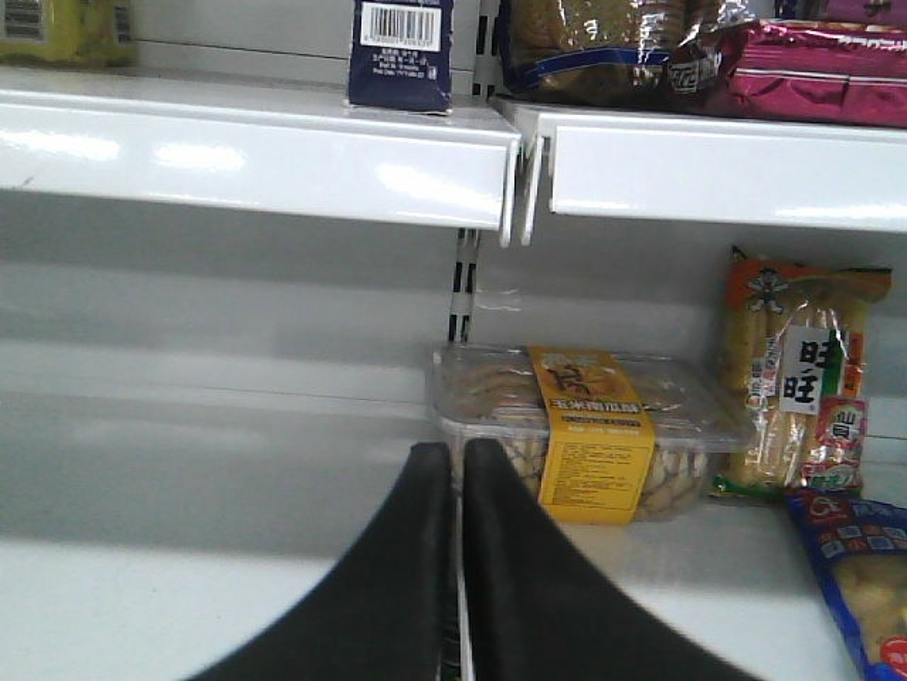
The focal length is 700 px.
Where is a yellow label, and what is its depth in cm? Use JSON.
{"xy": [603, 433], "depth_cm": 48.6}
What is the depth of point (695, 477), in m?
0.518
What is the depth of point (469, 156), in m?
0.236
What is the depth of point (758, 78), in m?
0.312
